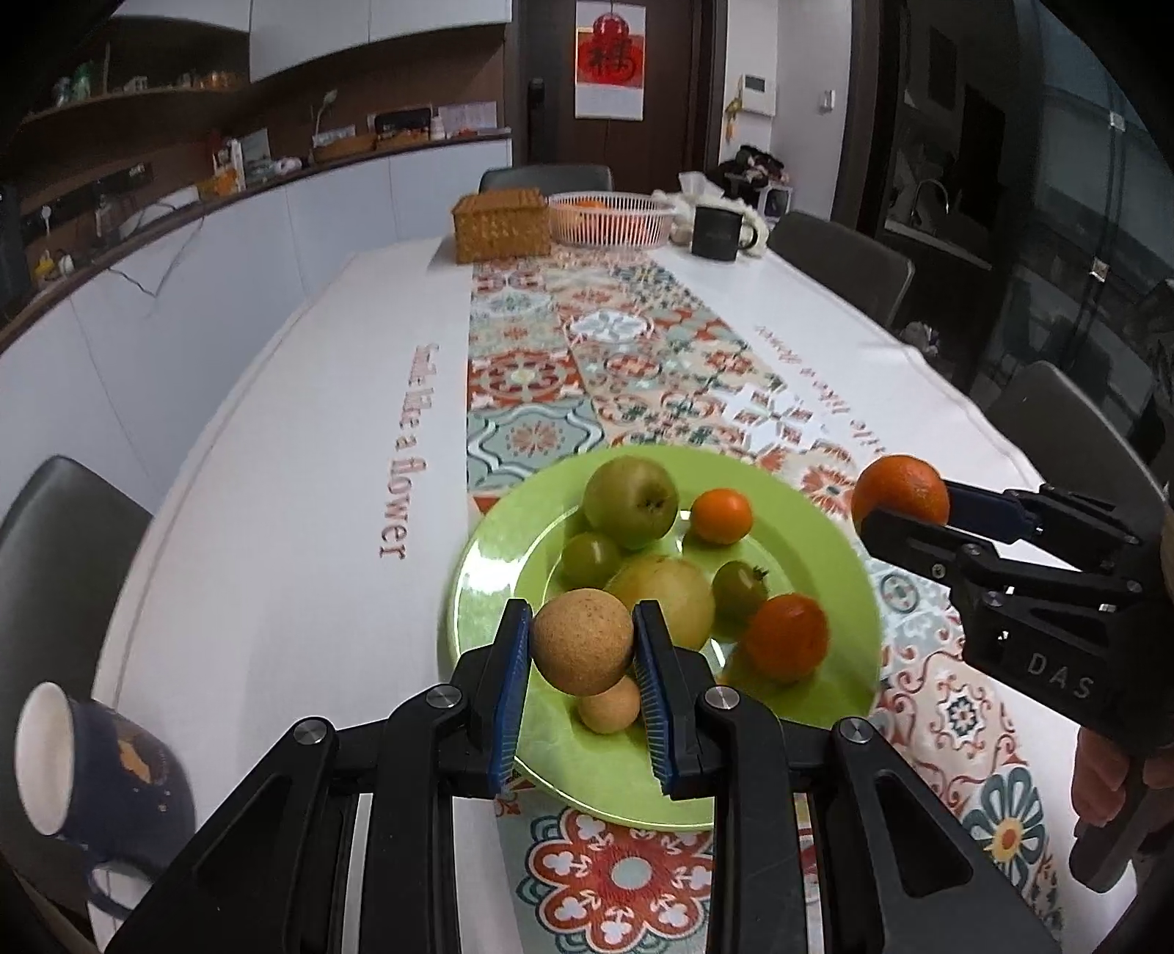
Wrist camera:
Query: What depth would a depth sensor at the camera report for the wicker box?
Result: 610 millimetres.
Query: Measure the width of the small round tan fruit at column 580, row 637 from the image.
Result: 25 millimetres.
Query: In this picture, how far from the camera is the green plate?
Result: 225 millimetres.
